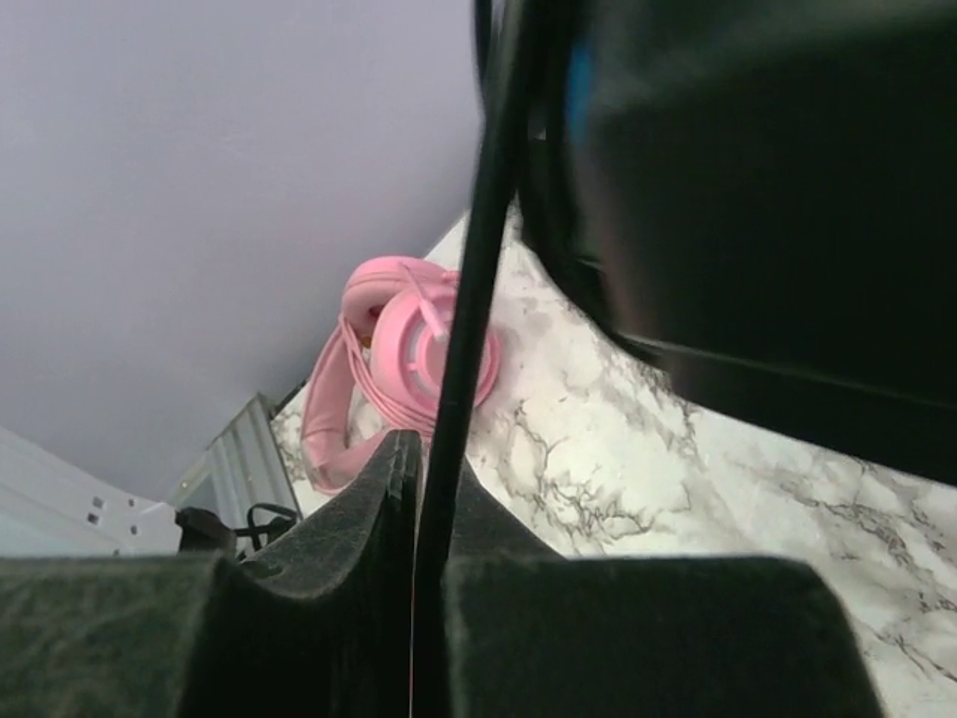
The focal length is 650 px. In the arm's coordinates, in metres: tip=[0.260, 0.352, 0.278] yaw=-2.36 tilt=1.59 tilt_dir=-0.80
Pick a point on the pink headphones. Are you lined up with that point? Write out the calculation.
Pink headphones: at (402, 290)
Where the gripper would land if lowered straight down: (756, 692)
Gap right in the picture: about -0.150 m
Gap up in the picture: about 0.285 m
Picture right, in the arm's axes = (cos(yaw), sin(yaw)) = (cos(-2.36), sin(-2.36)) = (-0.710, -0.704)
Picture up, in the arm's axes = (-sin(yaw), cos(yaw)) = (0.704, -0.710)
Move = gap right * picture right + gap up * picture up = -0.150 * (-0.710, -0.704) + 0.285 * (0.704, -0.710) = (0.307, -0.097) m
New position = tip + move = (0.260, 0.352) + (0.307, -0.097) = (0.567, 0.255) m
Distance to move = sqrt(0.307^2 + (-0.097)^2) = 0.322 m
Lined up (within 0.02 m)? 0.322 >= 0.02, so no
